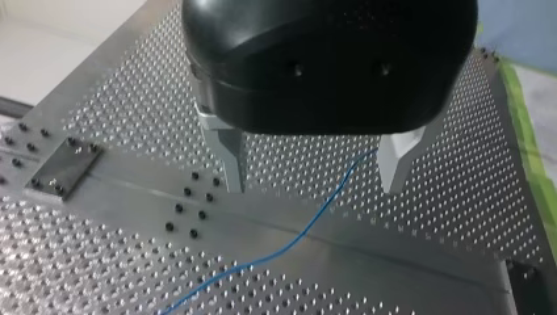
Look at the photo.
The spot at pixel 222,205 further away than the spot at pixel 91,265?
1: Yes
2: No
1
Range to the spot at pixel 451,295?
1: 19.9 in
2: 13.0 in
1
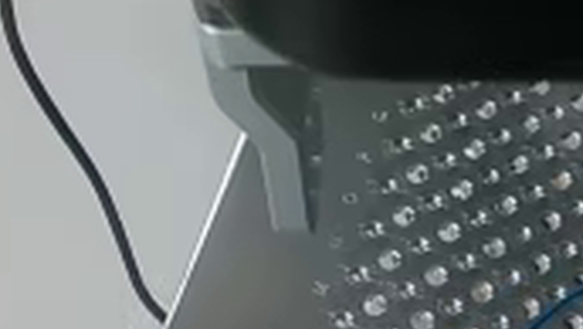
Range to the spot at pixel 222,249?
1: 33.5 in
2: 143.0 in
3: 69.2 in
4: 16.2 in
4
